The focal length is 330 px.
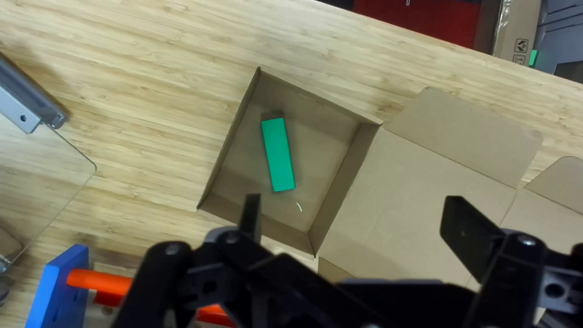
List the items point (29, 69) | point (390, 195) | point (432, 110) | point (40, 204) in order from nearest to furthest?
point (432, 110)
point (390, 195)
point (29, 69)
point (40, 204)

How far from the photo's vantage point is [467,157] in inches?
13.16

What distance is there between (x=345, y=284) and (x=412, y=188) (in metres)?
0.284

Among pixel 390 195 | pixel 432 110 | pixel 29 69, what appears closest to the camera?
pixel 432 110

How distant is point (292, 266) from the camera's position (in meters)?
0.094

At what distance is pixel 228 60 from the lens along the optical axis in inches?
16.01

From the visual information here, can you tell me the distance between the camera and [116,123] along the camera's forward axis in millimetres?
412

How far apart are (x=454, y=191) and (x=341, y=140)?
0.148m

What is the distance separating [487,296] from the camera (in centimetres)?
8.1

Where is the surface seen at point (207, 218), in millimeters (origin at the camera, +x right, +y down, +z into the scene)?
(-112, 71, 442)

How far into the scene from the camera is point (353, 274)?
376 mm

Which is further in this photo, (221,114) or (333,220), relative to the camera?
(221,114)

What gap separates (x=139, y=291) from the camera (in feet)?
0.292

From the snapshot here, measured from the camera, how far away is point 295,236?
42.0 centimetres

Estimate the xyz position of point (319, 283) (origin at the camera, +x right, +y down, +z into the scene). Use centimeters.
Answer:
(0.7, 3.1, 8.7)

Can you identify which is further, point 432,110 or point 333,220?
point 333,220

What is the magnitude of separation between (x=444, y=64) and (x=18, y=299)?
2.100 feet

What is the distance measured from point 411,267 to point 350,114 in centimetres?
18.6

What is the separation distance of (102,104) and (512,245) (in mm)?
436

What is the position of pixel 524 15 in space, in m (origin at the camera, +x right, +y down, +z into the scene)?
(0.771, -0.498, 1.109)

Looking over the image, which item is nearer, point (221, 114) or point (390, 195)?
point (390, 195)

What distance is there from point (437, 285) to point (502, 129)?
262 millimetres

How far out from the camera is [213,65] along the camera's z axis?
0.406 m
